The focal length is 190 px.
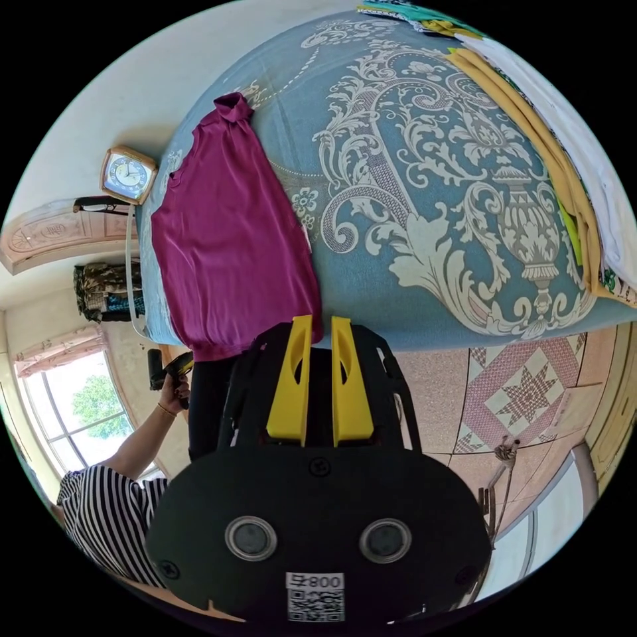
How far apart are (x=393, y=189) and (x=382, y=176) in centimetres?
1.9

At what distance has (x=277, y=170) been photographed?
0.668 feet

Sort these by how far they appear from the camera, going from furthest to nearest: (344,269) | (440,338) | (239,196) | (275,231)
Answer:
(239,196)
(275,231)
(344,269)
(440,338)

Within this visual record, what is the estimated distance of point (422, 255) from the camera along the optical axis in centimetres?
13.9

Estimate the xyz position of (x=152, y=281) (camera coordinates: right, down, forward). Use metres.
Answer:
(-0.740, -0.193, 0.628)

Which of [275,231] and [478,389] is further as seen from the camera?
[478,389]

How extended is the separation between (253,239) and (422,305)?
224 mm

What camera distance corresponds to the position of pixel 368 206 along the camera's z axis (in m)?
0.156

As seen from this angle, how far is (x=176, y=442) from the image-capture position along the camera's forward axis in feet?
7.870

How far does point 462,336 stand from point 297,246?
0.194 metres

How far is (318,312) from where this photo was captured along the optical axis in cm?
20.2

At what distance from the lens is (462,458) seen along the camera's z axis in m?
0.596

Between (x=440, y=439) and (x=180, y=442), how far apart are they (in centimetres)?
395.0

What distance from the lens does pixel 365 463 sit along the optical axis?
45 mm

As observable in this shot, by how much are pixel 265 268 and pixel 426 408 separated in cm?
80.2

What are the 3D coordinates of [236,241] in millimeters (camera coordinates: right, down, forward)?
(-125, -127, 254)

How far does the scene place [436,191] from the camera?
11.9 centimetres

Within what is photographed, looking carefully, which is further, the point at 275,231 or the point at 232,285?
the point at 232,285

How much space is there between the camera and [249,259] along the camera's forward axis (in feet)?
0.801

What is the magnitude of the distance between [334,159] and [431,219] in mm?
129

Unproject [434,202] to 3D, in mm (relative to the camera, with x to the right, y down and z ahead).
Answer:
(101, -106, 123)

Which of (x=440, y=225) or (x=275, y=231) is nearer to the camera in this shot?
(x=440, y=225)

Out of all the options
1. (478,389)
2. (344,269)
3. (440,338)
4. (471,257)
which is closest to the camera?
(471,257)
